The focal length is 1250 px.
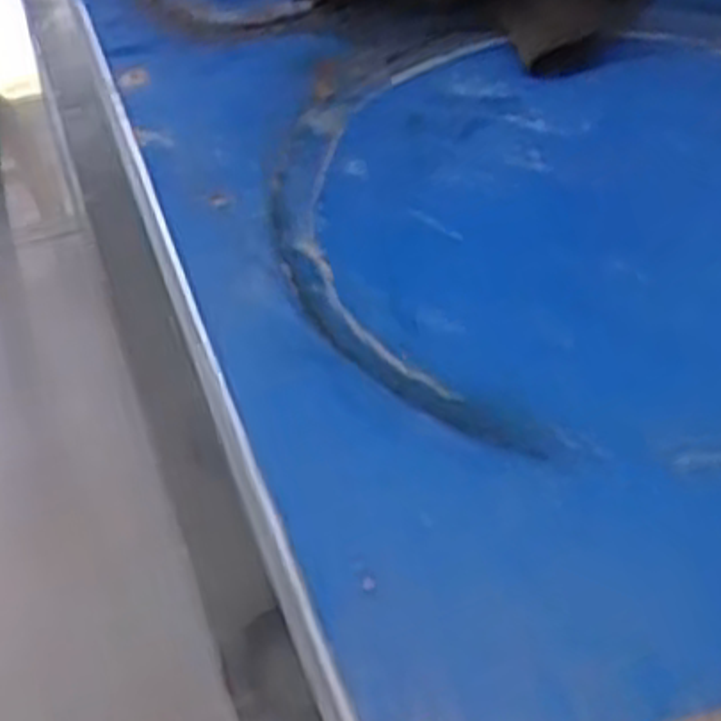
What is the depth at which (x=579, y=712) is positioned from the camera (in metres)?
0.247

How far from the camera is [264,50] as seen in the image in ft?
1.419

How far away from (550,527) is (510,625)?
27 millimetres

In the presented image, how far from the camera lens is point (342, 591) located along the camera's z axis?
271mm

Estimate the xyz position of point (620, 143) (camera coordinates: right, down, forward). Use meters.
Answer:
(0.081, -0.068, 0.386)

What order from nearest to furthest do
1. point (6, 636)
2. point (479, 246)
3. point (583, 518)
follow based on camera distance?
point (583, 518) < point (479, 246) < point (6, 636)

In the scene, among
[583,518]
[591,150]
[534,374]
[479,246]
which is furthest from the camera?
[591,150]

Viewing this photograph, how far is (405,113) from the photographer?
1.309ft

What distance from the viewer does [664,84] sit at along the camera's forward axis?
0.400m

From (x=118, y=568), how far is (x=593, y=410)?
3.456 ft

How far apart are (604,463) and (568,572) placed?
3.3 centimetres

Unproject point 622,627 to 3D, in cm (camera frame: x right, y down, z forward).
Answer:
(5.4, 5.5, 26.0)

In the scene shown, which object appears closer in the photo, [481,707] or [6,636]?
[481,707]

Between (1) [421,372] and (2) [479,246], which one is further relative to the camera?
(2) [479,246]

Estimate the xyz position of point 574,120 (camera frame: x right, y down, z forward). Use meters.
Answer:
(0.068, -0.076, 0.393)

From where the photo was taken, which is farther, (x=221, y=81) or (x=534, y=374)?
(x=221, y=81)

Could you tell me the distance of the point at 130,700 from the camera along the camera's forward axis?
120.2cm

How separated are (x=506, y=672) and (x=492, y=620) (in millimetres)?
13

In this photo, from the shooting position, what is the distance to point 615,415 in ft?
0.999

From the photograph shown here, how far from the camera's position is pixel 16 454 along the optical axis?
1.487 meters

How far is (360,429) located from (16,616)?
1.157 meters

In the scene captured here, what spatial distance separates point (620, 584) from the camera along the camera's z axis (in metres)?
0.268

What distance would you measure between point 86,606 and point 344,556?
1.085 metres
